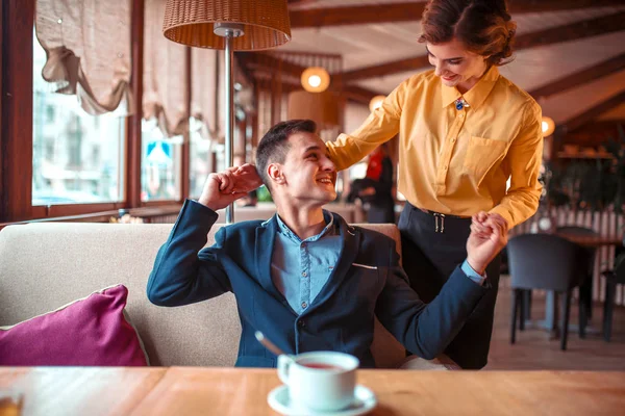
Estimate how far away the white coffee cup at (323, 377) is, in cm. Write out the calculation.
Endpoints: (276, 367), (358, 367)
Actual size ~ 11.2 cm
Size in the image = 358 - 276 = 82 px
Focal length ~ 620 px
Distance from the camera = focal length * actual size / size in the image = 620 * 11.2 / 82 = 84.7 cm
